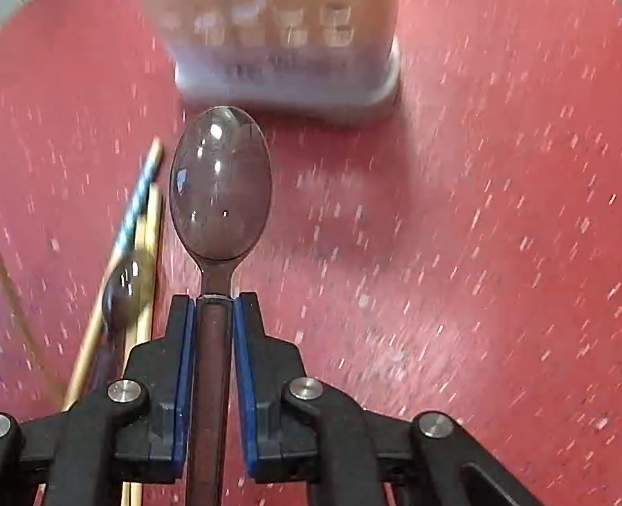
Operator: Can you measure point (111, 358) to the dark spoon at pixel (220, 187) in centimeters?
Robot: Approximately 14.7 centimetres.
Operator: please estimate depth for the dark spoon at pixel (220, 187)
(in centimeters)
Robot: Approximately 12.3 centimetres.
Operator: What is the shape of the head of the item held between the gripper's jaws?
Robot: The head is an elongated oval.
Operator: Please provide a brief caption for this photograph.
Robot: Robotic gripper holding a translucent dark spoon
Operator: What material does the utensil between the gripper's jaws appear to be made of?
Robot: Translucent dark plastic
Operator: Distance of the spot at pixel (277, 7) from the lens in centimeters?
Robot: Approximately 19.4 centimetres.
